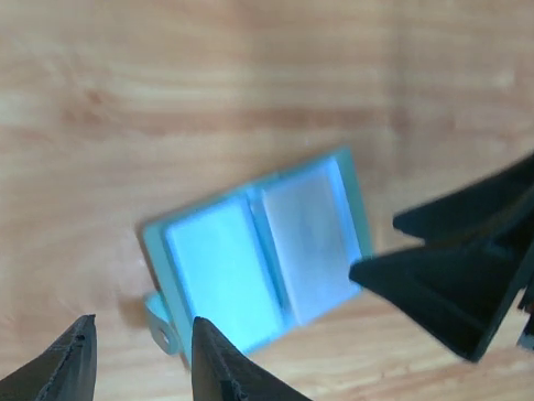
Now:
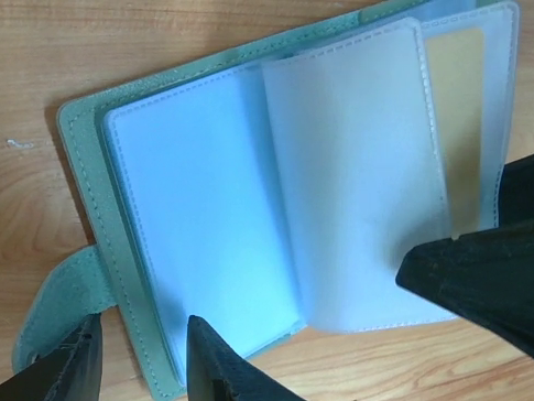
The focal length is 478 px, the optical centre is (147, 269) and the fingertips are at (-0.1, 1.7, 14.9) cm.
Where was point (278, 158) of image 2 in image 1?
[266, 236]
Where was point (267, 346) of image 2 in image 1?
[262, 343]
